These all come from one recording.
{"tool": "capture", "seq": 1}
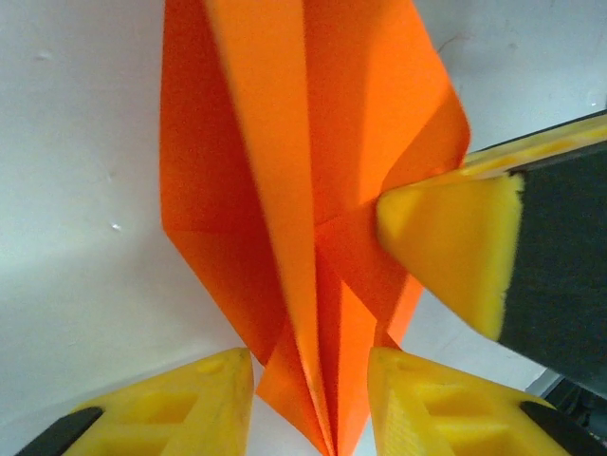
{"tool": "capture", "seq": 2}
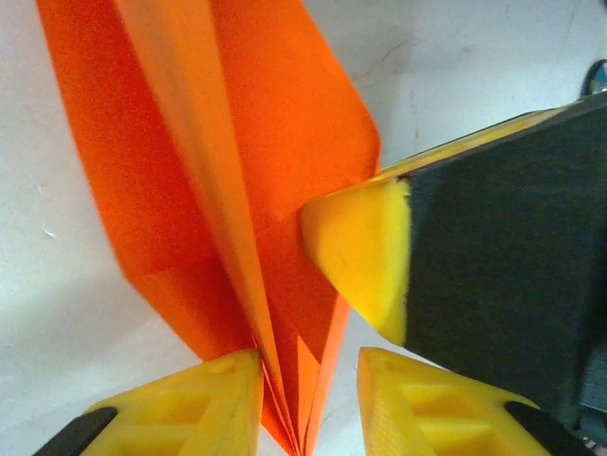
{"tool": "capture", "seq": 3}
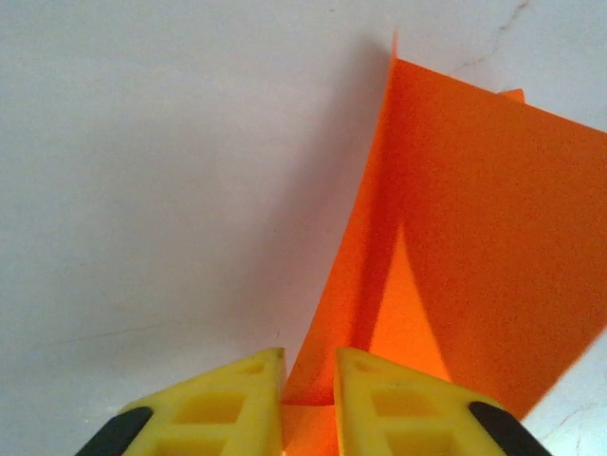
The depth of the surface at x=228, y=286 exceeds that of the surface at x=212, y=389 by 37 mm.
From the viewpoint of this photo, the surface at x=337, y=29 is 106 mm away.
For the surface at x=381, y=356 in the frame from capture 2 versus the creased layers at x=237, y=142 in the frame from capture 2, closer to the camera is the surface at x=381, y=356 in the frame from capture 2.
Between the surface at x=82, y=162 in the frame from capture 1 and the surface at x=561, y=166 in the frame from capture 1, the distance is 93 mm.
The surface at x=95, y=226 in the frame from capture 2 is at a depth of 96 mm.
